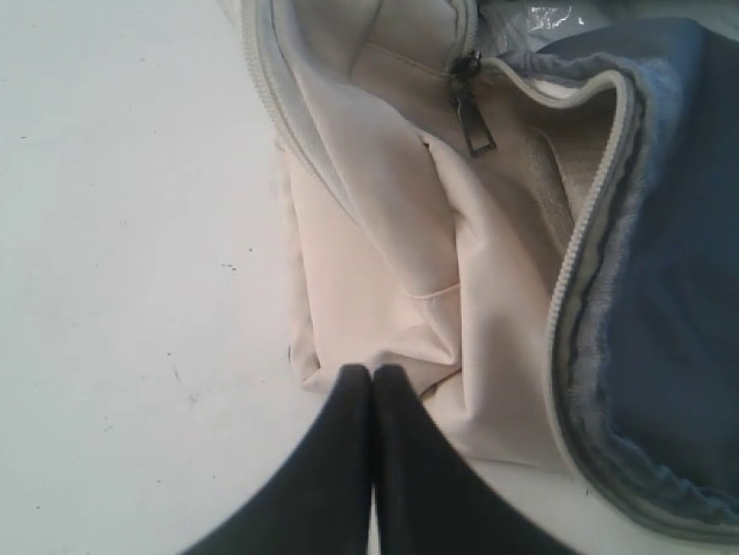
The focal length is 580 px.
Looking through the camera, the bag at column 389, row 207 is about 186 mm away.
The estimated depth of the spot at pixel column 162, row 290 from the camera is 314 mm.
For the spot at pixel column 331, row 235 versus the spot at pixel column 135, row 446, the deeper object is the spot at pixel column 331, row 235.
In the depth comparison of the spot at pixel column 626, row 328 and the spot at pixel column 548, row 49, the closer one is the spot at pixel column 626, row 328.
